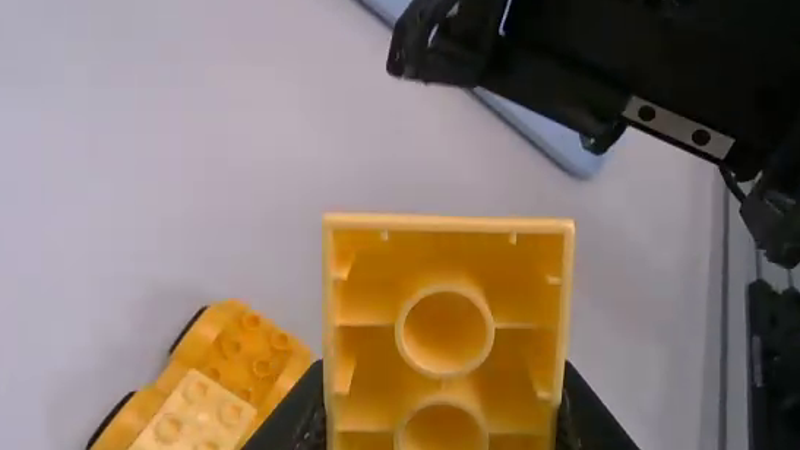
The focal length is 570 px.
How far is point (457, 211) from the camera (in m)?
0.43
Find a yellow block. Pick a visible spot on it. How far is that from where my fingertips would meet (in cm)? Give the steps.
Where the fingertips would meet: pixel (430, 393), depth ≈ 9.5 cm
Yellow block: pixel (449, 309), depth ≈ 7.8 cm
Ahead = object depth − fingertip depth = 7.8 − 9.5 = -1.7 cm
Right of the fingertips ≈ 0.3 cm
Down from the fingertips ≈ -1.8 cm
Total distance = √(ahead² + right² + down²) = √((-1.7)² + 0.3² + (-1.8)²) = 2.5 cm
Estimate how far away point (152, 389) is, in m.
0.22
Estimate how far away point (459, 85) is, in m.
0.20
